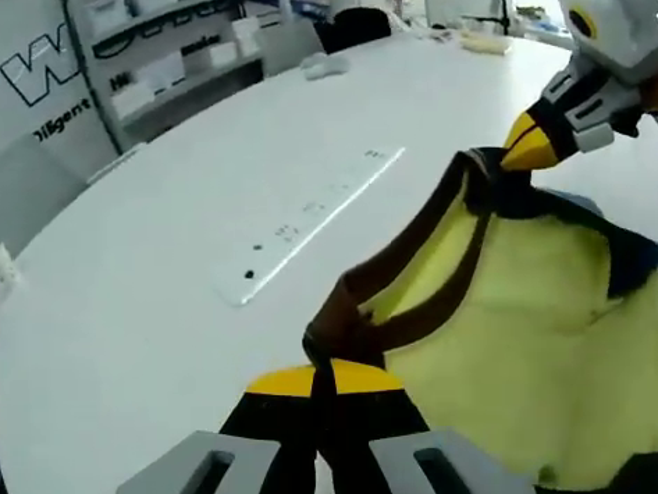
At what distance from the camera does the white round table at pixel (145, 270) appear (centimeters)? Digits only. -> 29.6
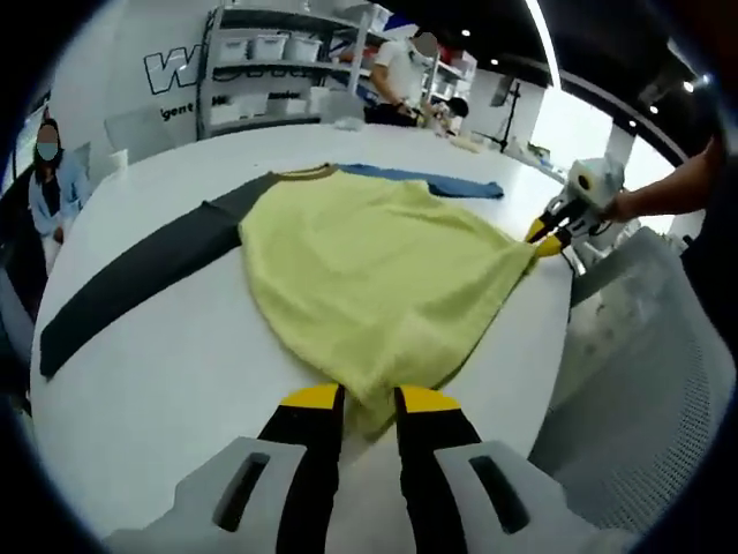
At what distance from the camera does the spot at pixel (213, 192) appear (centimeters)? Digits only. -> 32.2
